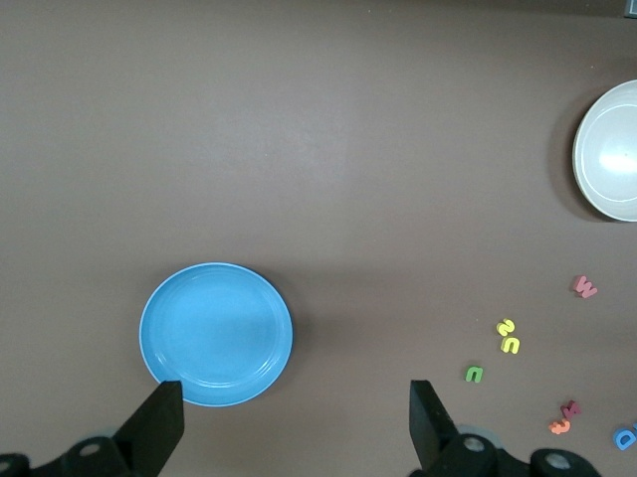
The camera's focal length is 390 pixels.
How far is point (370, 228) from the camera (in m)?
0.537
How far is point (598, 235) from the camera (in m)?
0.574
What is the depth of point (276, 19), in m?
0.491
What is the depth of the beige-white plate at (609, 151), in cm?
54.0
